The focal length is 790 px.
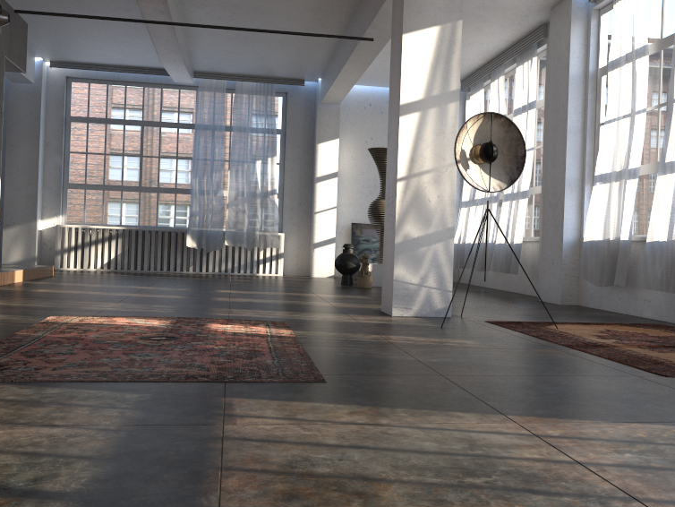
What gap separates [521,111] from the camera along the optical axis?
485 inches

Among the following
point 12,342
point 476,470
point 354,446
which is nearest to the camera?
point 476,470

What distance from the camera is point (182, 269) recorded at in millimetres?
15877

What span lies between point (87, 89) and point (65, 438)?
14.2 m

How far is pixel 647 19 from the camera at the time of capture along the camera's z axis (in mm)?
8680

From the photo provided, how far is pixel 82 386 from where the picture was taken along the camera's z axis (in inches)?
139

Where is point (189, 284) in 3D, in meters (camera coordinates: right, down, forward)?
(-2.18, 0.46, 11.86)

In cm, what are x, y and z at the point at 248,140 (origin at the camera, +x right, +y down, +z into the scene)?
(-178, -227, 1599)

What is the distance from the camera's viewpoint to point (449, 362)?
180 inches

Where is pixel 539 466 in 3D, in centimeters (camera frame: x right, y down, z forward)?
(62, 65, 241)

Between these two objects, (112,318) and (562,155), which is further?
(562,155)

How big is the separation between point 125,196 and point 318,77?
14.6 feet

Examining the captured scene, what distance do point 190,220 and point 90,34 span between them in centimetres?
391

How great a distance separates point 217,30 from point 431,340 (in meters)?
8.52

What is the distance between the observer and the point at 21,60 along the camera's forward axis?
33.3 ft

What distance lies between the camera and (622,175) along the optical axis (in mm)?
8778

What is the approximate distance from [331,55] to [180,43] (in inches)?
119

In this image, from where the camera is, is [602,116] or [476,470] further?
[602,116]

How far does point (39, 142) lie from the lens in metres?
15.3

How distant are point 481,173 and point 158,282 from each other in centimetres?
638

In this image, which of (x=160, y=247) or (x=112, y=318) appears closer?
(x=112, y=318)

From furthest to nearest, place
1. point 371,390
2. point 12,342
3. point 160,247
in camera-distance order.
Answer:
point 160,247 → point 12,342 → point 371,390

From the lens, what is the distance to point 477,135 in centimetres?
723
